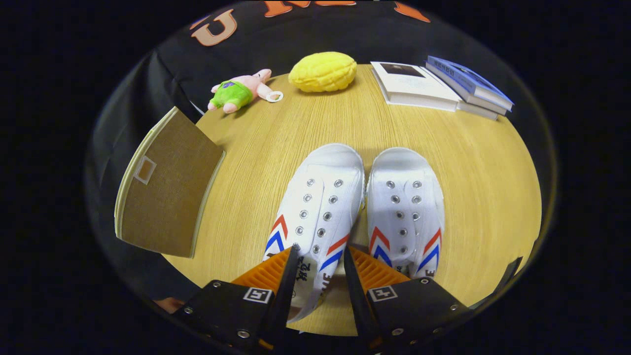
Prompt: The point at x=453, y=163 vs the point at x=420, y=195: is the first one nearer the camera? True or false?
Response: false

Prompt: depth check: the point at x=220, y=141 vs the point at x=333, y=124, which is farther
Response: It's the point at x=220, y=141.

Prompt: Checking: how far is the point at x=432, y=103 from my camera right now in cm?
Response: That's 23.7 centimetres.

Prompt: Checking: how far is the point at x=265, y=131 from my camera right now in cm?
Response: 32.1 centimetres.

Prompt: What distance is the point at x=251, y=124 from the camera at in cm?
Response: The camera is 35.5 centimetres from the point at x=251, y=124.

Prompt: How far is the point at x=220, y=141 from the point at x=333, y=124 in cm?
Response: About 30.3 centimetres apart.

